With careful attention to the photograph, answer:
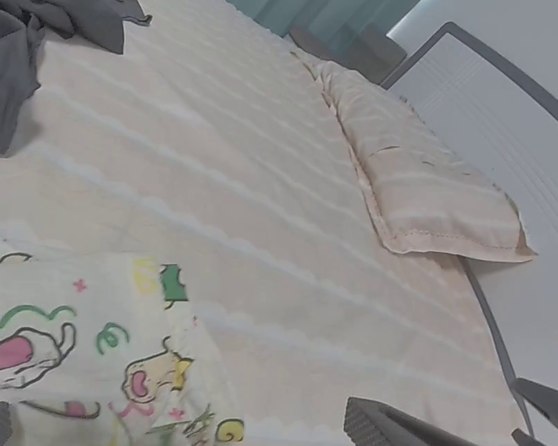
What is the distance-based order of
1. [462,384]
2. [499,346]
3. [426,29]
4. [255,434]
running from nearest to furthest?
[255,434]
[462,384]
[499,346]
[426,29]

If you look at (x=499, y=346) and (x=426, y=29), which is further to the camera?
(x=426, y=29)

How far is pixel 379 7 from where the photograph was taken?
1.488m

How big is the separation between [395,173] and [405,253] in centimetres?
15.4

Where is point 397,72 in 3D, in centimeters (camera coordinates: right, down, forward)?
(46.5, -55.9, 132.1)

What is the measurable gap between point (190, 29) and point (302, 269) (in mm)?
506

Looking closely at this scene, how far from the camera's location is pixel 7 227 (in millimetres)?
169

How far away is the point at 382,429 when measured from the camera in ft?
0.270

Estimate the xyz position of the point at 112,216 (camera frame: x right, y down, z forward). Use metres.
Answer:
(-0.116, -0.005, 0.233)

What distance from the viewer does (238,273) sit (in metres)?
0.296

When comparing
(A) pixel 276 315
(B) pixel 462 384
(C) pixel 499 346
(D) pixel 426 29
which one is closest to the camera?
(A) pixel 276 315

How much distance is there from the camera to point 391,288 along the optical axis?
502 mm

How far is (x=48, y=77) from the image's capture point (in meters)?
0.267

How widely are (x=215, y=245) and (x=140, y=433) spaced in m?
0.178

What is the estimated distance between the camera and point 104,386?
138 mm

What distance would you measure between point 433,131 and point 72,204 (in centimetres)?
111.1

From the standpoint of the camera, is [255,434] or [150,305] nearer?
[150,305]

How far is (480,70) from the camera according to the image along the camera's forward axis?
104.4cm

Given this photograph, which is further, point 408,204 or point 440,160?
point 440,160

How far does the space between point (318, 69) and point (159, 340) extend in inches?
37.57

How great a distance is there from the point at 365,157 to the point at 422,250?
0.206 meters

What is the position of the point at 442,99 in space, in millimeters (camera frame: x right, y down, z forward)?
(533, -387, 1115)

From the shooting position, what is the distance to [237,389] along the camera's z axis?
228 millimetres
